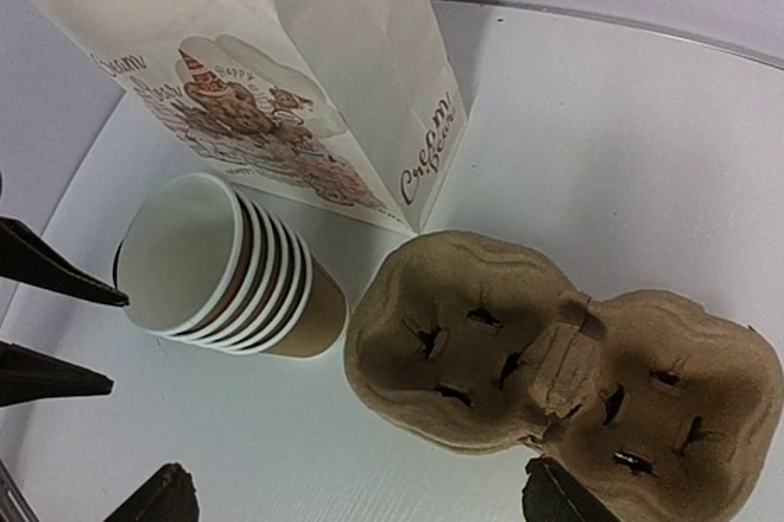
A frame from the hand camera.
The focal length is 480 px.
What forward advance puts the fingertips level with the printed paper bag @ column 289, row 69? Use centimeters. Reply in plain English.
16.6cm in the pointing direction.
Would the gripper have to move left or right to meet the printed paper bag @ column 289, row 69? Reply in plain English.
For the printed paper bag @ column 289, row 69, it's left.
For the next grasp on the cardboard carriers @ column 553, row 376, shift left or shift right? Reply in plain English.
I'd say right.
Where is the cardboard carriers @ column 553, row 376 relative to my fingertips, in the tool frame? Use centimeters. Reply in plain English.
You'd move 8.3cm right, 4.3cm down and 8.3cm forward.
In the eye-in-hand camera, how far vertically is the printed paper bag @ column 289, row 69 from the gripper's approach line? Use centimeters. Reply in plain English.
Jog 7.0cm up.
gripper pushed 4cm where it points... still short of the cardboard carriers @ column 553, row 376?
Yes
